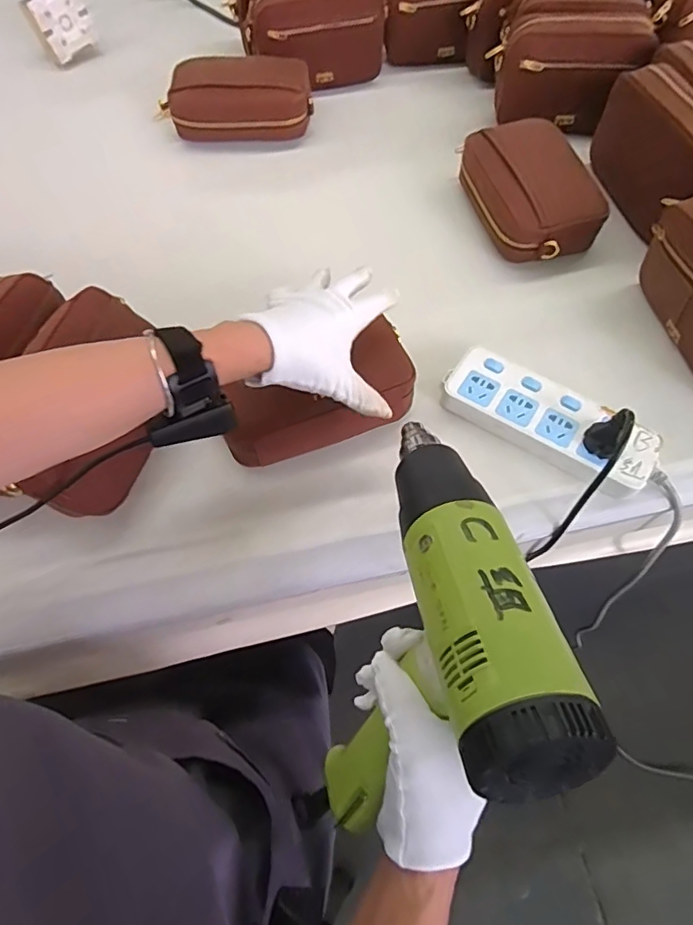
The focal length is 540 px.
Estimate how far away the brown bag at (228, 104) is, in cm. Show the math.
Endpoints: (160, 105), (312, 104)
True span ~ 21.7 cm
Span in the image = sqrt((312 - 160)**2 + (105 - 104)**2) = 152 px
Distance = focal length * true span / span in the image = 540 * 21.7 / 152 = 77.1 cm
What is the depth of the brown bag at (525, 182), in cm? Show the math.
Endpoints: (495, 126), (566, 256)
True span ~ 18.3 cm
Span in the image = sqrt((566 - 495)**2 + (256 - 126)**2) = 148 px
Distance = focal length * true span / span in the image = 540 * 18.3 / 148 = 66.8 cm
